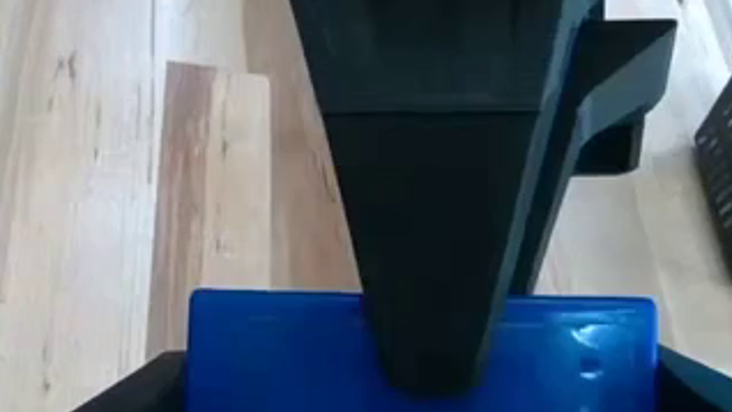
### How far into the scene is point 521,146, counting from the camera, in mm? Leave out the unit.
91

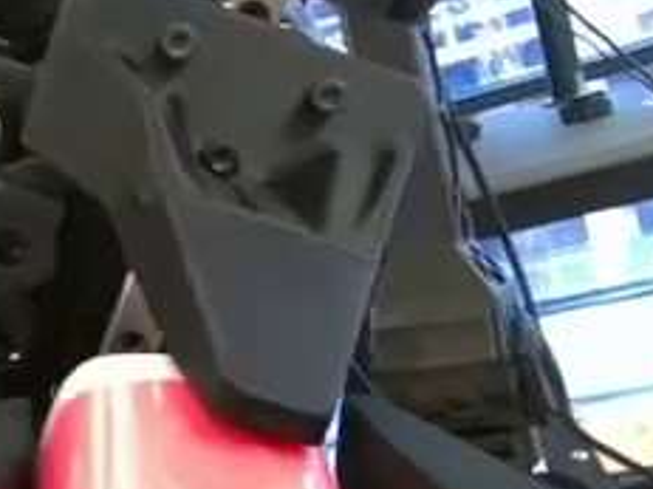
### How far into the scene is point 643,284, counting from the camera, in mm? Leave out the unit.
3350

